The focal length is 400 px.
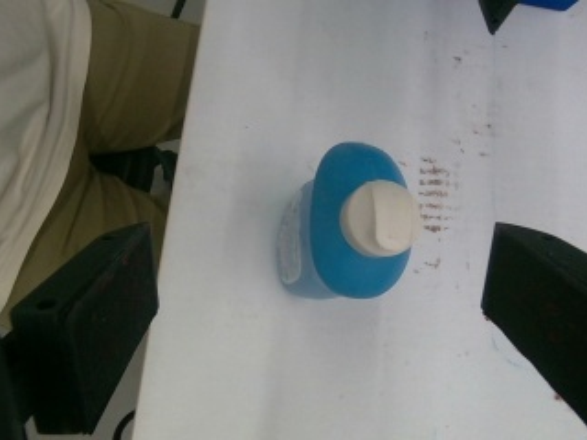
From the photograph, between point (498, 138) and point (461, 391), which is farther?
point (498, 138)

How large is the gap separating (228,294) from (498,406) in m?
0.26

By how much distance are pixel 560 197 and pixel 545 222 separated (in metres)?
0.03

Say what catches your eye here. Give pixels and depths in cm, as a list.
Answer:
- cream flip cap [380, 217]: 16.2 cm

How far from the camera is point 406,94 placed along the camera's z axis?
39.8cm

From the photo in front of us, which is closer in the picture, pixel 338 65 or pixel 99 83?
pixel 338 65

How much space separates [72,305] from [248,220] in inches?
11.50

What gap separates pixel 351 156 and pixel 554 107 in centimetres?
33.7

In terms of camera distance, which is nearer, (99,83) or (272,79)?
(272,79)

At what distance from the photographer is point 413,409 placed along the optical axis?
349mm

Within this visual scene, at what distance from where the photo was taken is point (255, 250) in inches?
13.84

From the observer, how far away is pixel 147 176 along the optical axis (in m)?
0.54

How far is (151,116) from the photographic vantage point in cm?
48.0

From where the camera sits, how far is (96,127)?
457 millimetres

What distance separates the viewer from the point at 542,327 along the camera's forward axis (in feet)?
0.26

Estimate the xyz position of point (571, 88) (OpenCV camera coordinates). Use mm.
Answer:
(296, -140, 430)

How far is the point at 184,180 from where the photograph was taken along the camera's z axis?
0.35m

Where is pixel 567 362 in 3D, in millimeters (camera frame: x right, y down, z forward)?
(51, 26, 75)
